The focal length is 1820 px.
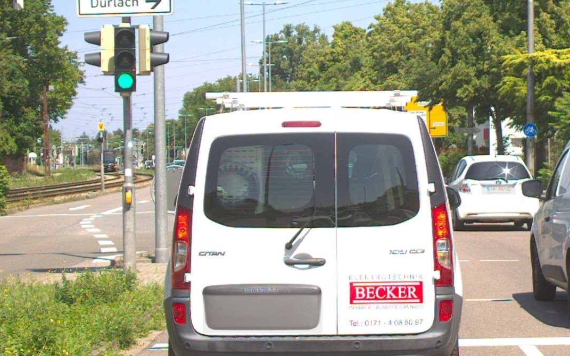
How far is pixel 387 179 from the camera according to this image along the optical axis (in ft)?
34.0

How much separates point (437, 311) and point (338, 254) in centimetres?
64

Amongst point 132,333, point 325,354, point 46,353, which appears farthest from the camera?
point 132,333

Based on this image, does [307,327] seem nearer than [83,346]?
Yes

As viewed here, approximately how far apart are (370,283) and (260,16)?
1863 inches

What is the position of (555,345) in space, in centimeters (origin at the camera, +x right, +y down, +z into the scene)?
(212, 130, 1421)

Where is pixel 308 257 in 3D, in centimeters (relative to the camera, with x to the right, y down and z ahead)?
(13, 44, 1021)

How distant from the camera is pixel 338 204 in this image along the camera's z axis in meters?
10.1

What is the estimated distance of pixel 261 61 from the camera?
5705 centimetres

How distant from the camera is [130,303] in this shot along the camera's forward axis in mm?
15633

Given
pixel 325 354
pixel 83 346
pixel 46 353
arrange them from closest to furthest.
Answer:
1. pixel 325 354
2. pixel 46 353
3. pixel 83 346

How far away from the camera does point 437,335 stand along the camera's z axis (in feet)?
33.5

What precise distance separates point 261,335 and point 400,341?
0.78 meters

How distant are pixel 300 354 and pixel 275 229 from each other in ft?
2.33

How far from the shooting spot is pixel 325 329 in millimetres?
10186

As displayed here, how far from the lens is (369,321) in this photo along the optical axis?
1018 centimetres

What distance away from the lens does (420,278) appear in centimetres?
1020

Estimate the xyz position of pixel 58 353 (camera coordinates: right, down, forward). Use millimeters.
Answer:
(-1462, 1126, 11856)

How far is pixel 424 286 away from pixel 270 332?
35.5 inches

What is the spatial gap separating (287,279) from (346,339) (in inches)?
18.5

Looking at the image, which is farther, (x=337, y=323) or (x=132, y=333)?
(x=132, y=333)

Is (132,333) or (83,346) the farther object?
(132,333)

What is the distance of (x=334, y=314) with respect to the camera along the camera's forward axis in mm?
10154
